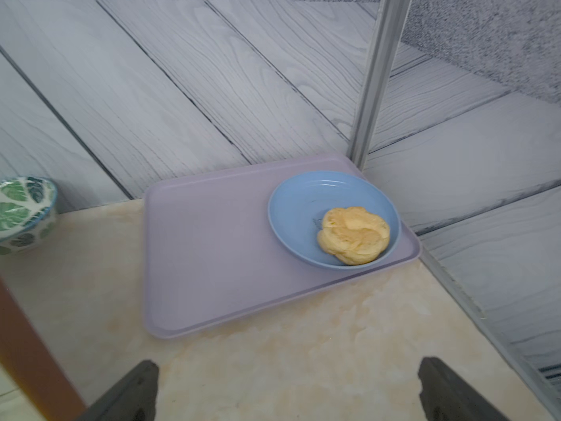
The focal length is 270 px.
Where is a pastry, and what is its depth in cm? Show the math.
Location: (353, 235)
Edges: (323, 218), (383, 251)
Size in pixels = √((383 − 323)² + (251 − 218)²) = 68 px
Real size ≈ 8.5 cm
Depth = focal length × real size / size in pixels = 270 × 8.5 / 68 = 33.8 cm
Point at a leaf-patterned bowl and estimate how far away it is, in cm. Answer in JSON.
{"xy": [9, 214], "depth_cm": 36.1}
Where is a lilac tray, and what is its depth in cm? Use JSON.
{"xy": [207, 268], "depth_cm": 34.4}
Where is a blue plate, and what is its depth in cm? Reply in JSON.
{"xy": [302, 206], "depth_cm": 42.4}
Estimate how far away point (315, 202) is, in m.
0.431
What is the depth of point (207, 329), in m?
0.295
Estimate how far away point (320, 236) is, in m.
0.353
